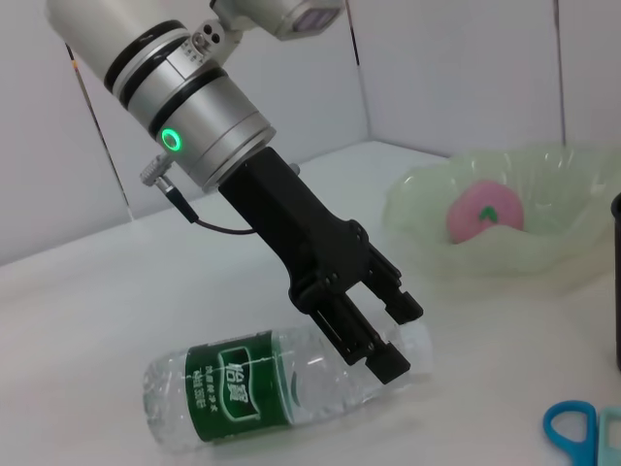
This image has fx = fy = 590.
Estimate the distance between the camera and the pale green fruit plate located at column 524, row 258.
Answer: 459 millimeters
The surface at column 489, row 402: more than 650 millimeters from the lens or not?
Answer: no
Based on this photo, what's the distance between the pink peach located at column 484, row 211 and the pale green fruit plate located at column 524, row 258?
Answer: 66 millimeters
